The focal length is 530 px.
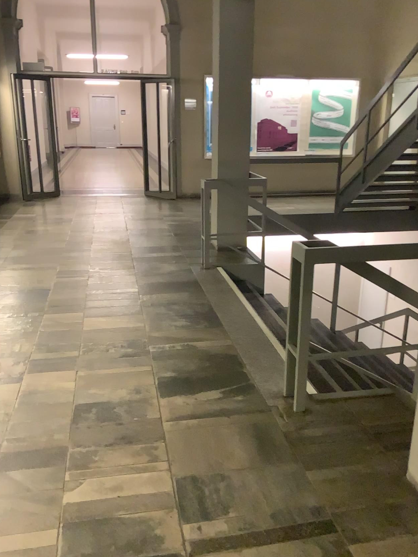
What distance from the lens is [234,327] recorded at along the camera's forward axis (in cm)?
393

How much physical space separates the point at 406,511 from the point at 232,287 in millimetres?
2999

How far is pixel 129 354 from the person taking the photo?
11.4ft

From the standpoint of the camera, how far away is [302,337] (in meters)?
2.71

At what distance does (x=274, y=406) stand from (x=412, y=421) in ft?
2.45

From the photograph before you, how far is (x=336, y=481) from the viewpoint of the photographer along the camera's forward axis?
88.7 inches

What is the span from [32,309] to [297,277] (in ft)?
7.97

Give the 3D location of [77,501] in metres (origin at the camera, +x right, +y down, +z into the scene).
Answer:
(-0.53, 0.89, 2.12)

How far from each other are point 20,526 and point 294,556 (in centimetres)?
102

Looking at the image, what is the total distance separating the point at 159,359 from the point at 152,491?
4.18ft

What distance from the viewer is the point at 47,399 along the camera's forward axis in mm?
2897

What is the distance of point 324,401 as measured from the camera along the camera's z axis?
9.43ft

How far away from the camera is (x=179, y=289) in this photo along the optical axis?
4.75 m

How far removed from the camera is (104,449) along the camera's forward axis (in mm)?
2469

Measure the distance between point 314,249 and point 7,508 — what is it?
1.79 meters

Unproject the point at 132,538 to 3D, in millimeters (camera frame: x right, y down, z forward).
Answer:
(-281, 957, 1936)

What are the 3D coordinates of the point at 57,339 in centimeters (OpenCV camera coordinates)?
(-105, 42, 368)

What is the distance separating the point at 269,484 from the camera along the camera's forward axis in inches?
88.1
